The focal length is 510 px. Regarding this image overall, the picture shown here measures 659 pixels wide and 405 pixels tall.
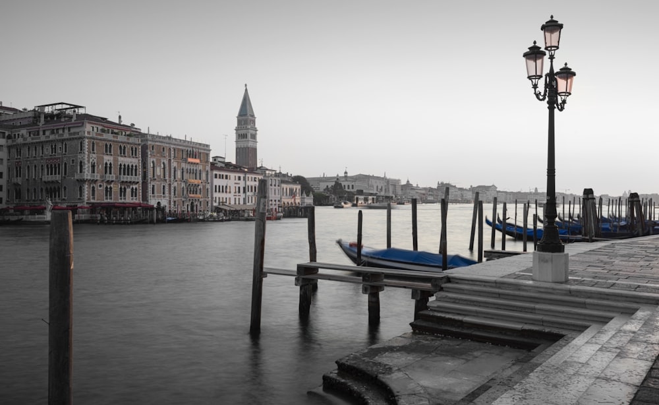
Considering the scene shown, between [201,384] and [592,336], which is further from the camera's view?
[201,384]

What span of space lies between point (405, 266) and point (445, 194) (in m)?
8.31

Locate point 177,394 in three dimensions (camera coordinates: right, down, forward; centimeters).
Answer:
(-201, 253, 680)

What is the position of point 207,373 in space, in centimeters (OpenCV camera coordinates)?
(-181, 253, 761)

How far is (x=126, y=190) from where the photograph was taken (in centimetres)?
5578

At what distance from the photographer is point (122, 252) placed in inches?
1029

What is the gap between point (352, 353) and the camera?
627cm

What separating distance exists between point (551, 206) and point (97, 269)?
17.8 m

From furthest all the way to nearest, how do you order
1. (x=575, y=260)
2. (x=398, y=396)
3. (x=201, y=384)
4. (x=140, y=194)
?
(x=140, y=194) → (x=575, y=260) → (x=201, y=384) → (x=398, y=396)

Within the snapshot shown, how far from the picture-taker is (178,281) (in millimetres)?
17250

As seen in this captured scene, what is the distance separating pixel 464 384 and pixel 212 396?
342 cm

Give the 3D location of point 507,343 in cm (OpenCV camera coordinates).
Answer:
(207, 165, 599)

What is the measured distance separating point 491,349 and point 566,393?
9.10ft

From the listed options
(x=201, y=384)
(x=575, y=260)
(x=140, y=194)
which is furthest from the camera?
(x=140, y=194)

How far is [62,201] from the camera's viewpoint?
171 ft

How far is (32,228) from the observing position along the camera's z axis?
4538 cm

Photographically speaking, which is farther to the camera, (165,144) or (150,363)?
(165,144)

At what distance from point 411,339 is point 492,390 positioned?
2.73 m

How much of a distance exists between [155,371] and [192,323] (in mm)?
3263

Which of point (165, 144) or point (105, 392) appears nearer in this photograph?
point (105, 392)

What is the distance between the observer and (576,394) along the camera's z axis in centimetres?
321

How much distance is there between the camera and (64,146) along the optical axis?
51656 mm

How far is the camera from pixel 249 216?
224 feet
